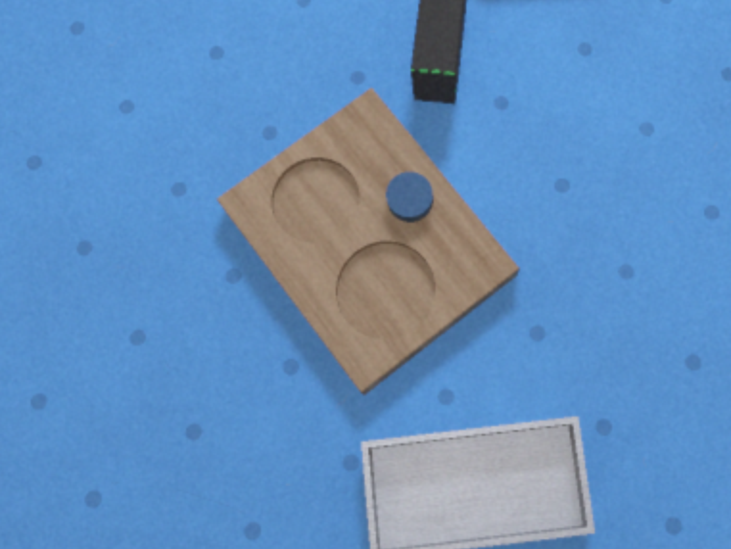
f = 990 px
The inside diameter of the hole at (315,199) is 3.9 centimeters.
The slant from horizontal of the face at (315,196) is 0°.
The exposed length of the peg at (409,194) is 1.0 centimeters.
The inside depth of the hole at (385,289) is 0.5 centimeters.
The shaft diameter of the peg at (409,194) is 2.0 centimeters.
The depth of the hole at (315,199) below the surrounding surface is 0.5 centimeters.
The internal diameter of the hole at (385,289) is 4.3 centimeters.
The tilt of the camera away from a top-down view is 12°.
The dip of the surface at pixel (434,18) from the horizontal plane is 0°.
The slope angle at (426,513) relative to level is 0°.
